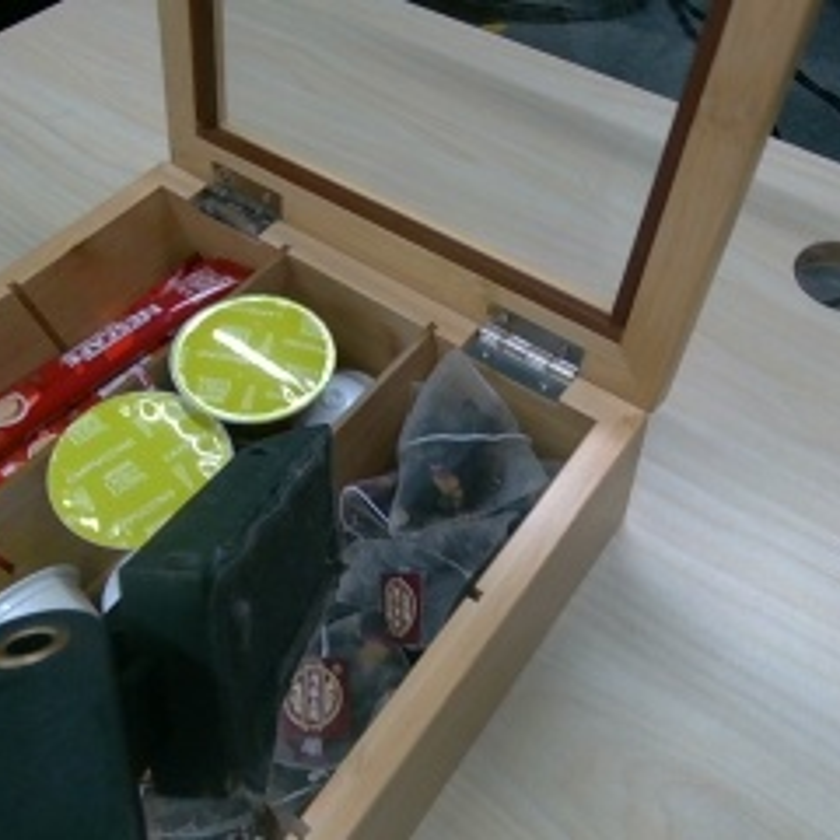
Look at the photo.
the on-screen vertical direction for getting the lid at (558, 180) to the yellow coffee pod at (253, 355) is down
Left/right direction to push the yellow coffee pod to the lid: right.
